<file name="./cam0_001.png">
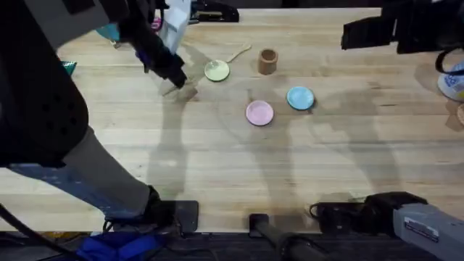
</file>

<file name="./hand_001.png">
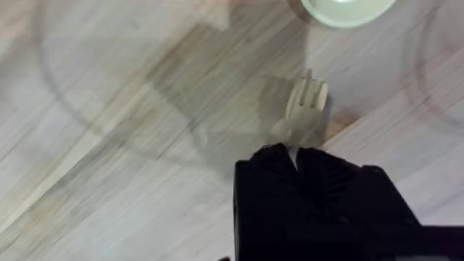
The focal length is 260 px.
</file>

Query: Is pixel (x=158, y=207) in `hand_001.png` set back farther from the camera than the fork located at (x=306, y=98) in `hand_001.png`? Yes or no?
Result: Yes
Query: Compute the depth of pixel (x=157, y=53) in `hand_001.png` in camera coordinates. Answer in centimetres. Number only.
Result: 20.1
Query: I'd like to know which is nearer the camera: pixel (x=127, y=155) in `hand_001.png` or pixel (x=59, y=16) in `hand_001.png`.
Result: pixel (x=59, y=16) in `hand_001.png`
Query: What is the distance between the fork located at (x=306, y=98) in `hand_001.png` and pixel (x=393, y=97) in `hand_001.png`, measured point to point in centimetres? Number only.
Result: 9.1
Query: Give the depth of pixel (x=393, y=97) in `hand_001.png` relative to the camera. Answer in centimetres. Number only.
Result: 22.7
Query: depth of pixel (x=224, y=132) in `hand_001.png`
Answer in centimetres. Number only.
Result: 23.5
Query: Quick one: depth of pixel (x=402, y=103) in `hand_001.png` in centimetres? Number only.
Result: 23.0
